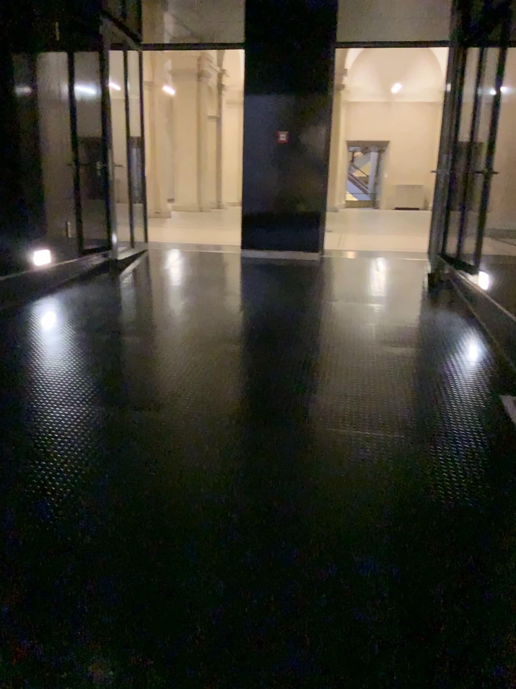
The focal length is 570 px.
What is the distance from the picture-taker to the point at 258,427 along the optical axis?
9.45 ft

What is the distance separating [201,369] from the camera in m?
3.58

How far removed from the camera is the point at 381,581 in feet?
6.03

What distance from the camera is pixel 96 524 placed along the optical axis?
2107mm

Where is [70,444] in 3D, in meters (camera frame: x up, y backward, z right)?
(-0.50, -2.67, -0.87)

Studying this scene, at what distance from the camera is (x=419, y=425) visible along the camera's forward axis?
9.48 feet

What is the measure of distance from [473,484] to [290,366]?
58.7 inches

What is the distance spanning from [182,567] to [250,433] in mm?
988

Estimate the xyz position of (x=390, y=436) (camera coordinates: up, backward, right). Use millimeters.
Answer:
(-481, -2783, 646)

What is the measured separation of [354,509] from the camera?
2.21 meters

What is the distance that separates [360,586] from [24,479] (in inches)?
56.2

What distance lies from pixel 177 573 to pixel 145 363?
1906 mm

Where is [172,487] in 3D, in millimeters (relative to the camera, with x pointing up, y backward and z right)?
(-614, -2342, -348)

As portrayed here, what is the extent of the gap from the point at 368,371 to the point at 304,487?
1367 mm

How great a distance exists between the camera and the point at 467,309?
4730 mm

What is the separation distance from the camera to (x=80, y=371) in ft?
11.4

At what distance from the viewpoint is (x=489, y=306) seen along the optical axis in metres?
4.61

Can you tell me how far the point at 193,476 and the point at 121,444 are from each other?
1.52 feet
